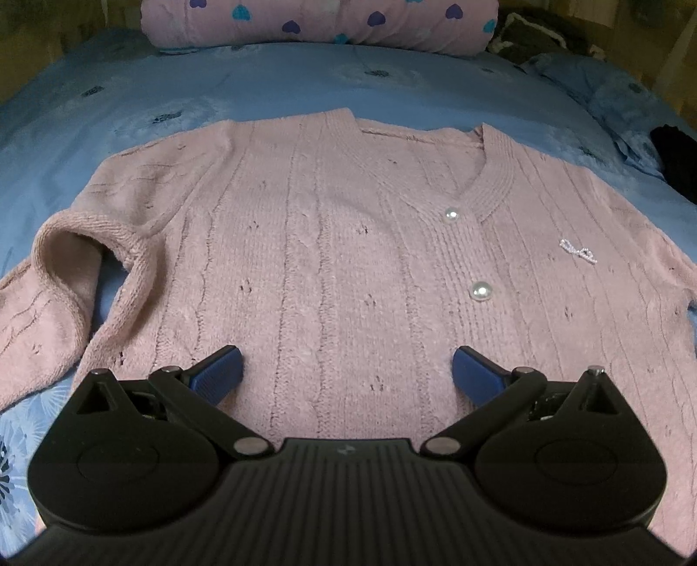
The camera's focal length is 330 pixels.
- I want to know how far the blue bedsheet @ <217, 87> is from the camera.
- The distance between the camera and the blue bedsheet @ <217, 87> comes out to 16.2 inches.
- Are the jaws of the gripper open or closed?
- Open
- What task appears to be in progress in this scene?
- The gripper appears to be about to fold or arrange a garment laid out on a bed.
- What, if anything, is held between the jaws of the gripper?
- Nothing is held
